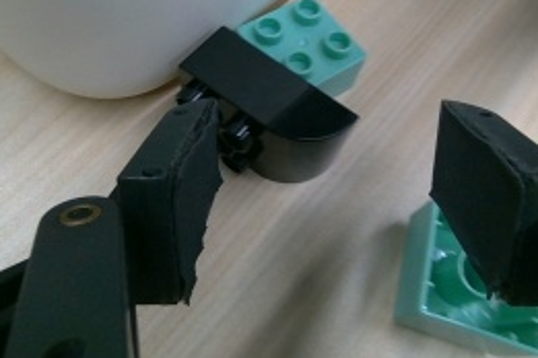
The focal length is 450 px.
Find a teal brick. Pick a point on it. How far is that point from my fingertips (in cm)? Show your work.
Where the fingertips would meet: at (328, 142), depth: about 11.4 cm
Teal brick: at (295, 33), depth: about 14.8 cm
Forward = object depth - fingertip depth = 14.8 - 11.4 = 3.4 cm
Right of the fingertips: about -0.8 cm
Down from the fingertips: about -3.4 cm
Straight-line distance = sqrt(forward^2 + right^2 + down^2) = sqrt(3.4^2 + (-0.8)^2 + (-3.4)^2) = 4.9 cm
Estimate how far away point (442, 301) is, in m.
0.11
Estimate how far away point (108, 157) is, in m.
0.14
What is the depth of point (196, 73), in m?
0.12
